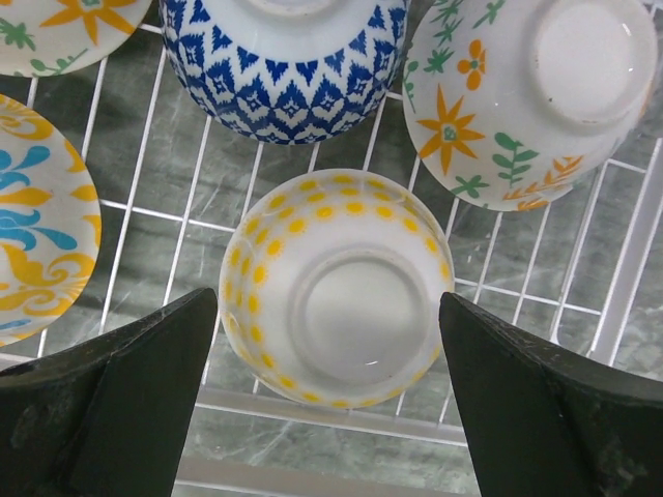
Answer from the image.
<question>left or right for the floral bowl @ (49, 202)</question>
<answer>Left</answer>
<question>From this vantage point, how far off is the floral bowl @ (49, 202)?</question>
<answer>Approximately 16.5 centimetres</answer>
